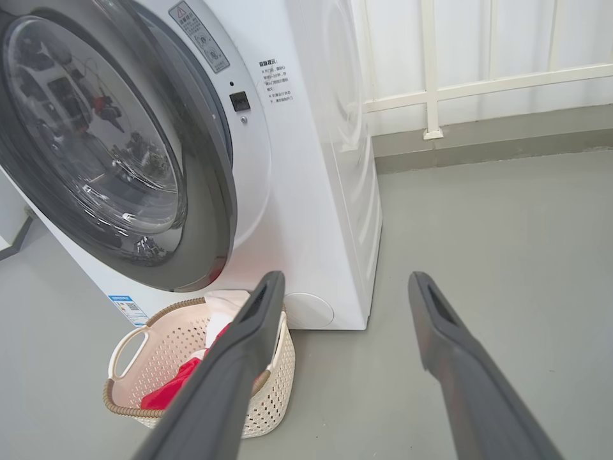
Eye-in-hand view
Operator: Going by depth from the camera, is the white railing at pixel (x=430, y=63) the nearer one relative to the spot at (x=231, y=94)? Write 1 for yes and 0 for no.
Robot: 0
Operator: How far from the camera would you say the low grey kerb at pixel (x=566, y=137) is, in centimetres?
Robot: about 91.8 centimetres
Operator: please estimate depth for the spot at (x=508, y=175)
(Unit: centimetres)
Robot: about 92.6 centimetres
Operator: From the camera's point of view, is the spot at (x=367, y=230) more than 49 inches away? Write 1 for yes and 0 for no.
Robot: 0
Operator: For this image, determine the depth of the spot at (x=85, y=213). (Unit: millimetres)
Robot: about 553 millimetres
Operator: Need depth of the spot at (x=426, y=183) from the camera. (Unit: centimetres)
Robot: about 102.2 centimetres
